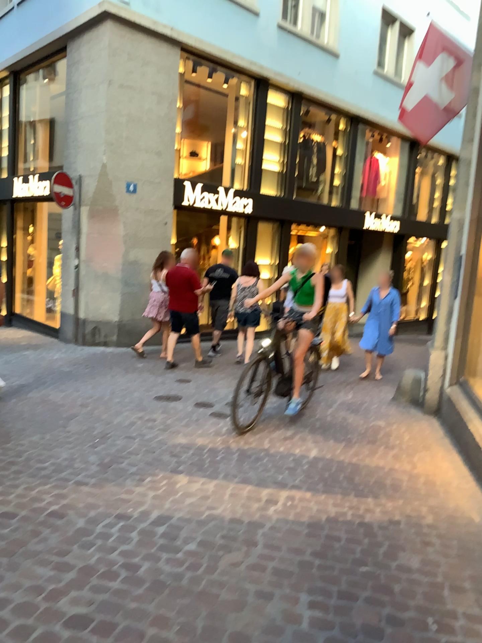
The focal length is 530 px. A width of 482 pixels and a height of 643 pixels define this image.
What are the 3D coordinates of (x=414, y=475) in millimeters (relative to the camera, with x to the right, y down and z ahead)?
(1292, 1189, 3963)

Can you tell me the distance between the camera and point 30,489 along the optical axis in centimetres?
313

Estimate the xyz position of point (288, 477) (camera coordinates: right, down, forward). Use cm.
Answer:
(34, 113, 371)

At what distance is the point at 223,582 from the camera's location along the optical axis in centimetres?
234

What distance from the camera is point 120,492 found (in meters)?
3.21

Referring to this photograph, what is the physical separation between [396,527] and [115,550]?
5.14ft

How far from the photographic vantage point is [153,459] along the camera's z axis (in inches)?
151

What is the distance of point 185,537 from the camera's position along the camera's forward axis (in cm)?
272

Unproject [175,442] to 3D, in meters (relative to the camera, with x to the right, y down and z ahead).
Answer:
(-0.51, 1.02, 4.27)

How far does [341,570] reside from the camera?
252cm

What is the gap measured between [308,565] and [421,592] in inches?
20.1

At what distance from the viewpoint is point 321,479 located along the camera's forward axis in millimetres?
3715

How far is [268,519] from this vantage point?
9.86 ft

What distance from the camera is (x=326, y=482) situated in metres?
3.67

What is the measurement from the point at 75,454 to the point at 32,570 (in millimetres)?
1474
